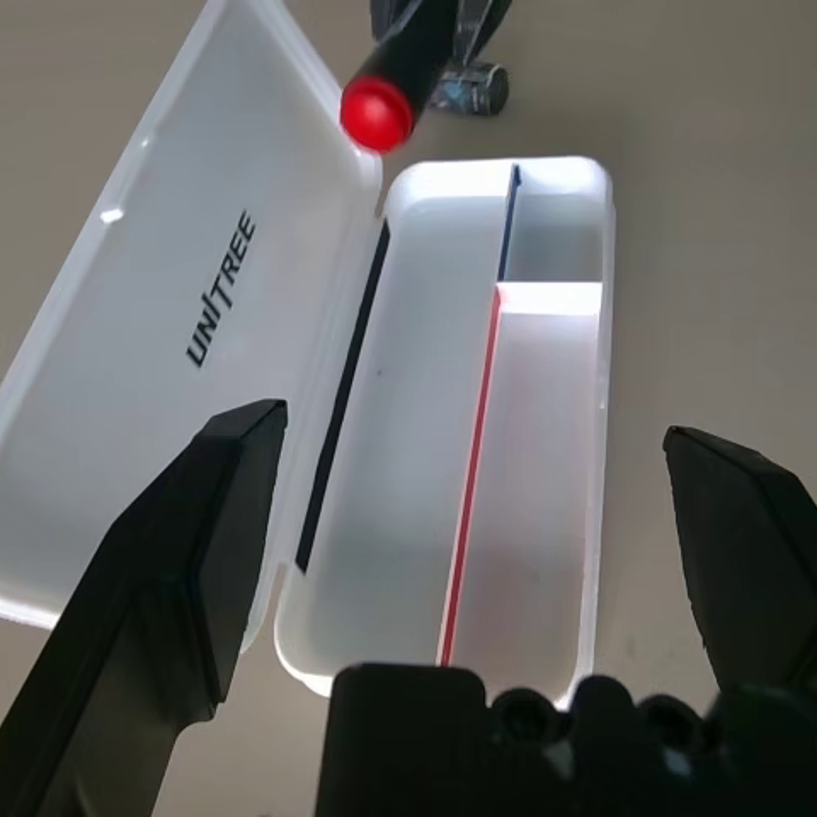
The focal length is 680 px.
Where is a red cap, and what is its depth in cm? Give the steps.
Pixel: (375, 111)
Opposite edges: (347, 86), (404, 142)
Size in the image = √((404 - 347)² + (142 - 86)²) = 80 px
True size ≈ 2.0 cm
Depth = focal length · true size / size in the image = 680 · 2.0 / 80 = 17.0 cm
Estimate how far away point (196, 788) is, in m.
0.185
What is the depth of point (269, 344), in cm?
21.3
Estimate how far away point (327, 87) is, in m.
0.243
